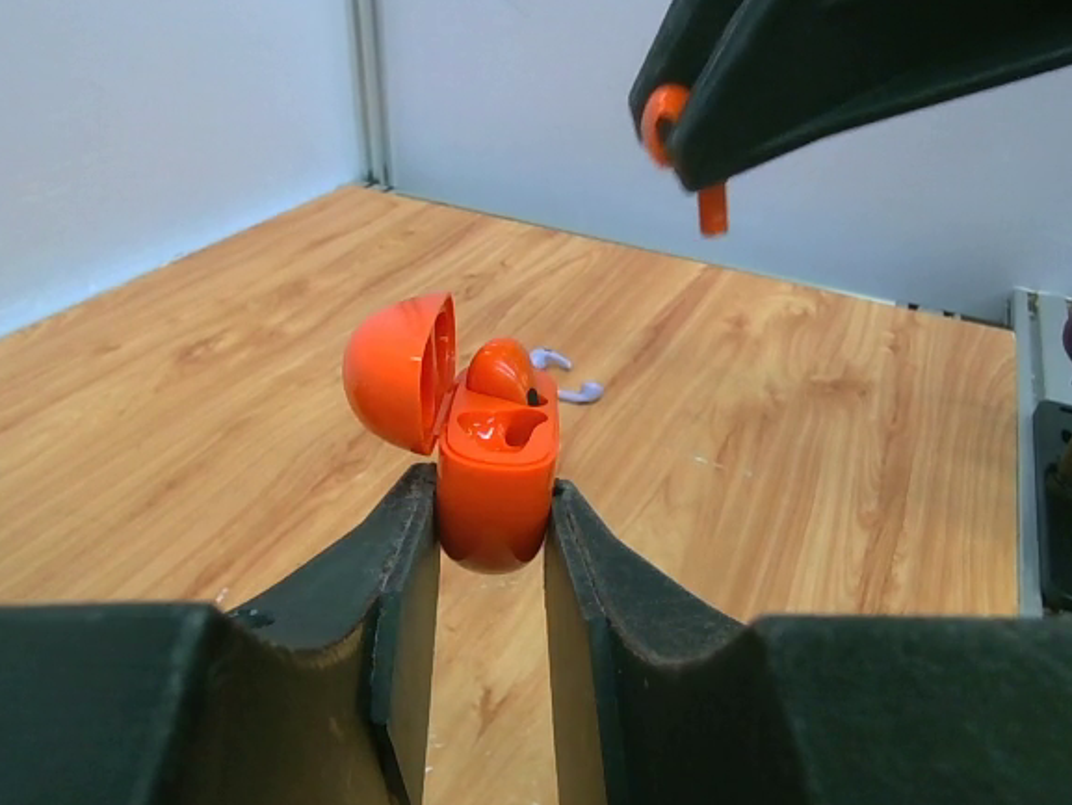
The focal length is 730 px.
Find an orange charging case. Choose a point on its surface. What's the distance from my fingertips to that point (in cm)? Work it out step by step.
Where the fingertips would meet: at (492, 487), depth ~ 14.9 cm
Orange charging case: at (407, 395), depth ~ 11.4 cm
Ahead = object depth - fingertip depth = 11.4 - 14.9 = -3.5 cm
Right of the fingertips ~ -1.3 cm
Down from the fingertips ~ -1.9 cm
Straight-line distance = sqrt(ahead**2 + right**2 + down**2) = sqrt((-3.5)**2 + (-1.3)**2 + (-1.9)**2) = 4.2 cm
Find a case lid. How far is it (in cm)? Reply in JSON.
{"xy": [400, 354], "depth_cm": 11.7}
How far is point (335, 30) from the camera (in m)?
0.836
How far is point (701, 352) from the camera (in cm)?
56.6
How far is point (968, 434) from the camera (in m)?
0.479
